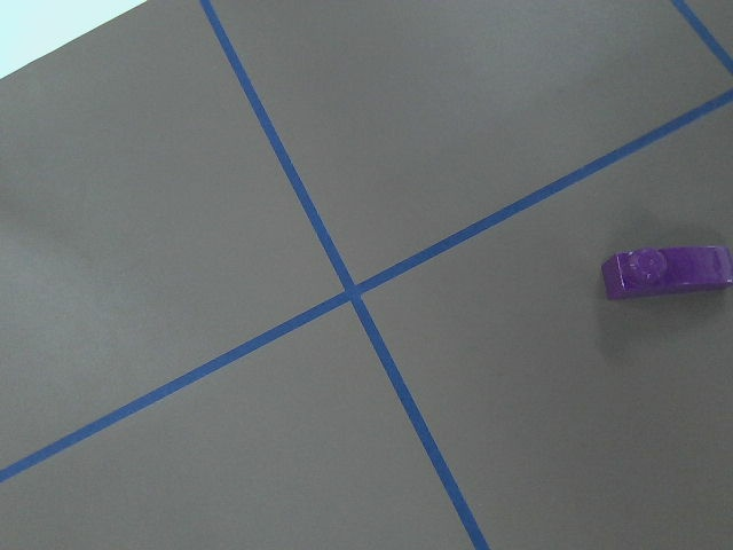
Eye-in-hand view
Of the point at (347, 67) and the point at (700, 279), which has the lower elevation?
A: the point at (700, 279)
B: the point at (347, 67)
B
